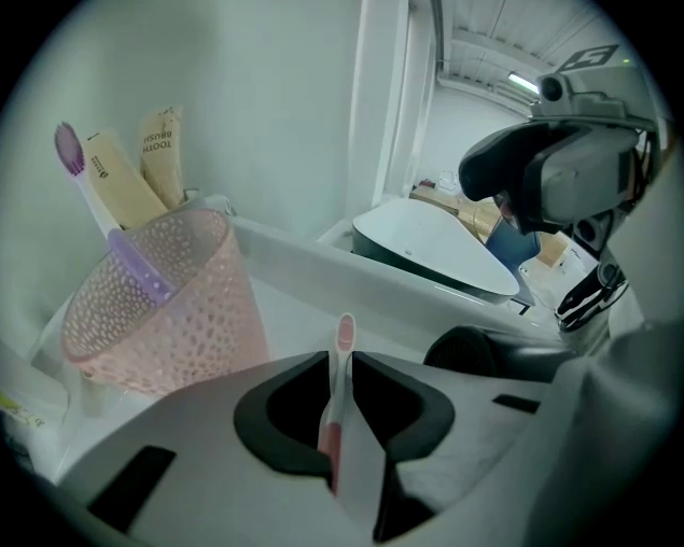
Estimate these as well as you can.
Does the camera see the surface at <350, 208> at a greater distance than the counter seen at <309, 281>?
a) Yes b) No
a)

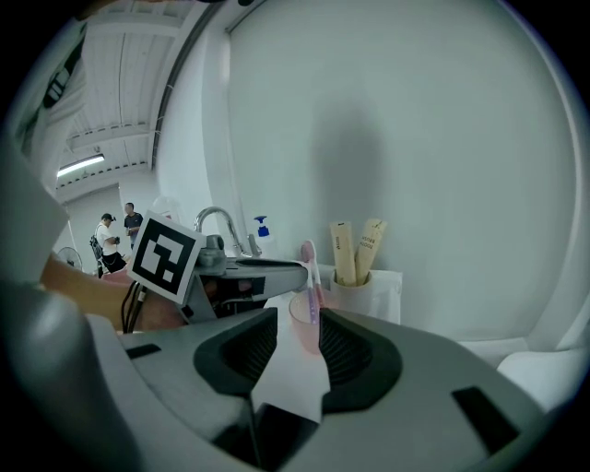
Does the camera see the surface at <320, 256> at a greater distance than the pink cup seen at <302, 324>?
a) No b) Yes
b)

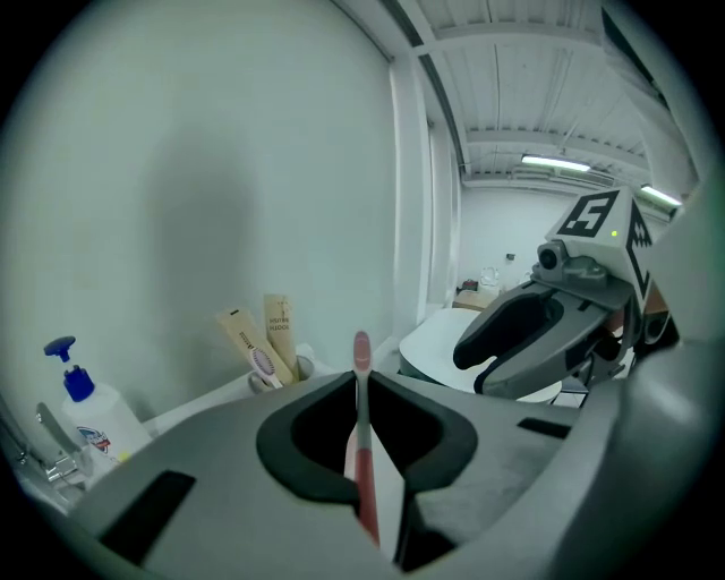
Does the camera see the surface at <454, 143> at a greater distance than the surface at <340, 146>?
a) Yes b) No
a)

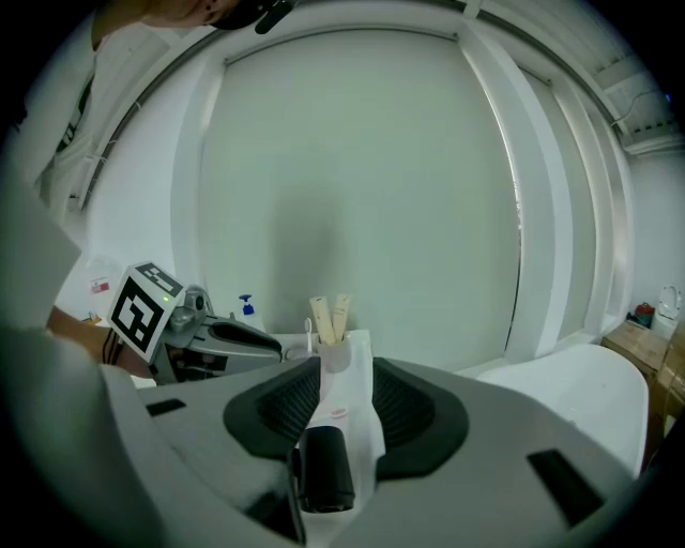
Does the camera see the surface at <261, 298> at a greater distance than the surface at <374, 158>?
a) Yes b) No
a)

